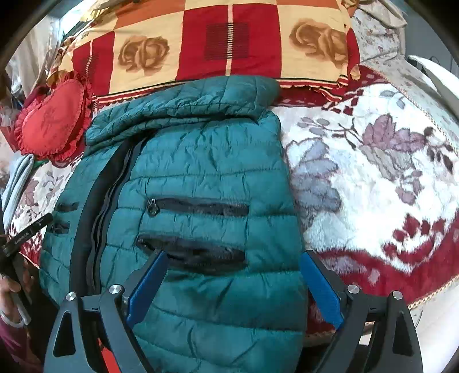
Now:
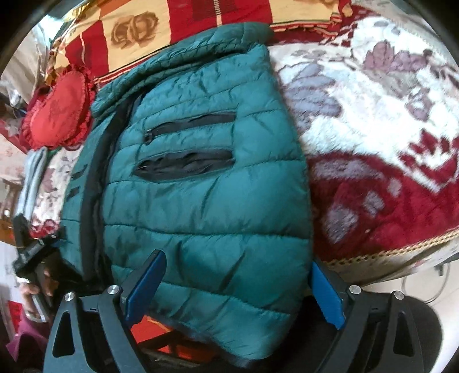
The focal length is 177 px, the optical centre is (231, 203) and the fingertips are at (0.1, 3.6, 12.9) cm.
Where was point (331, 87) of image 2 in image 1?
[334, 175]
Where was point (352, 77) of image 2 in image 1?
[352, 159]
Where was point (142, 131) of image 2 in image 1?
[145, 196]
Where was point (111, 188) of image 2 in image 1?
[109, 252]
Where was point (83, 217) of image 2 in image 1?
[73, 268]
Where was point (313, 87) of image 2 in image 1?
[319, 176]
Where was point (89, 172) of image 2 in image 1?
[81, 219]
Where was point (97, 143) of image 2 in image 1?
[91, 187]
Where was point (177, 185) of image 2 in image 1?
[190, 276]
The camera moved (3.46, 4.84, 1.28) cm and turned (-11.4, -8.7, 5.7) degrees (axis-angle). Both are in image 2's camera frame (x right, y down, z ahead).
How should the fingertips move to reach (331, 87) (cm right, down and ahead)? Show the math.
Same point in image 1: (334, 175)
Lens distortion: too large to triangulate
Estimated depth: about 14.5 cm
Right of the camera: about 11.4 cm
Down from the camera: about -13.2 cm
From the fingertips = (right, down, depth) - fingertips = (11.4, -13.2, 14.5) - (0.1, 3.6, 12.9) = (11.3, -16.8, 1.6) cm
Between the fingers? no
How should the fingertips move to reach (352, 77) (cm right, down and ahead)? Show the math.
Same point in image 1: (352, 159)
Lens distortion: too large to triangulate
Estimated depth: about 14.6 cm
Right of the camera: about 15.9 cm
Down from the camera: about -16.6 cm
From the fingertips = (right, down, depth) - fingertips = (15.9, -16.6, 14.6) - (0.1, 3.6, 12.9) = (15.8, -20.2, 1.7) cm
Between the fingers? no
